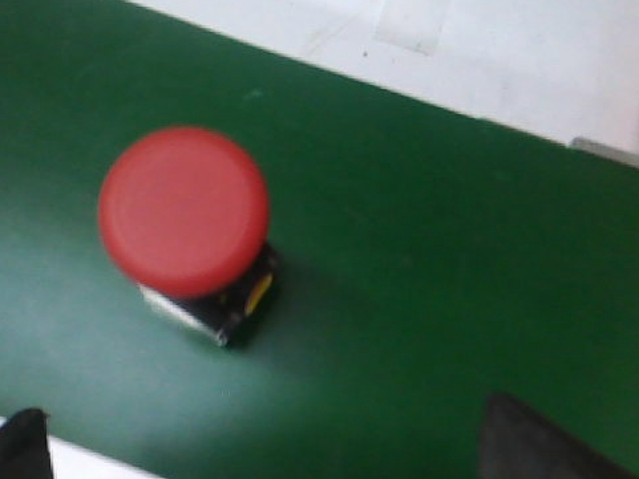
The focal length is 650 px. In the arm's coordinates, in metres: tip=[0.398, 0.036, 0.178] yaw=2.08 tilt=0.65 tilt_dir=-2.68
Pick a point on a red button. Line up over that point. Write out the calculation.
Red button: pixel (185, 199)
Where the gripper would land: (264, 461)
Gap right in the image ~ -0.017 m
Gap up in the image ~ 0.053 m
Image right, in the arm's axes = (cos(yaw), sin(yaw)) = (cos(2.08), sin(2.08)) = (-0.487, 0.873)
Image up, in the arm's axes = (-sin(yaw), cos(yaw)) = (-0.873, -0.487)
Move = gap right * image right + gap up * image up = -0.017 * (-0.487, 0.873) + 0.053 * (-0.873, -0.487) = (-0.038, -0.041) m
Goal = tip + move = (0.398, 0.036) + (-0.038, -0.041) = (0.360, -0.005) m
Length of the move = sqrt((-0.038)**2 + (-0.041)**2) = 0.056 m
Lined up already (within 0.02 m)? 0.056 >= 0.02, so no
